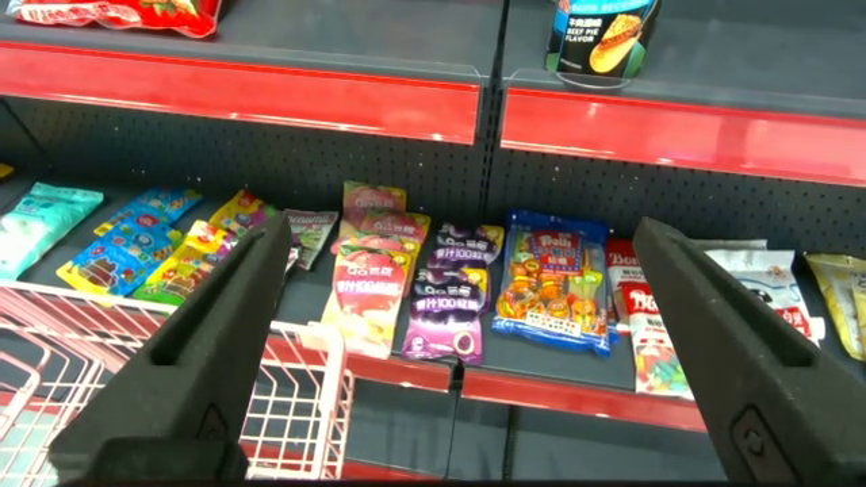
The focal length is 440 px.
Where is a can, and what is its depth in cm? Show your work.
Pixel: (602, 27)
Opposite edges: (548, 43), (647, 43)
Size in pixels = 647 - 548 = 99 px
Real size: about 6.2 cm
Distance from the camera = focal length * real size / size in pixels = 440 * 6.2 / 99 = 27.6 cm
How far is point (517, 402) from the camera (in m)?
0.60
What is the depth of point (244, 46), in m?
0.33
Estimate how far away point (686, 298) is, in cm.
10.4
